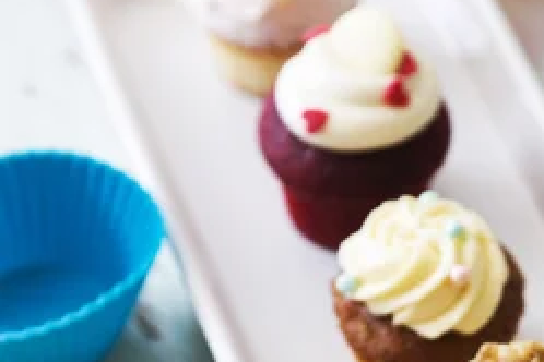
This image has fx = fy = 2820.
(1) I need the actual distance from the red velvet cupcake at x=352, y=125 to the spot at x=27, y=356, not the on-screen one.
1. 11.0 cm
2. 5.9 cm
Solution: 1
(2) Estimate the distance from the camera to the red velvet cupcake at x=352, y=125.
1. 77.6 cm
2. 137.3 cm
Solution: 1
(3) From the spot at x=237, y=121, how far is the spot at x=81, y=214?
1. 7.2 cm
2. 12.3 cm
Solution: 1
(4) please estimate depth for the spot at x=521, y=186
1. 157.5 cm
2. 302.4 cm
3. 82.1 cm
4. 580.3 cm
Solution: 3
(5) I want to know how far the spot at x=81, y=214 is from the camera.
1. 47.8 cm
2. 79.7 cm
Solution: 2
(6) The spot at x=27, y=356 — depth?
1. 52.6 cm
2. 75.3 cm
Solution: 2
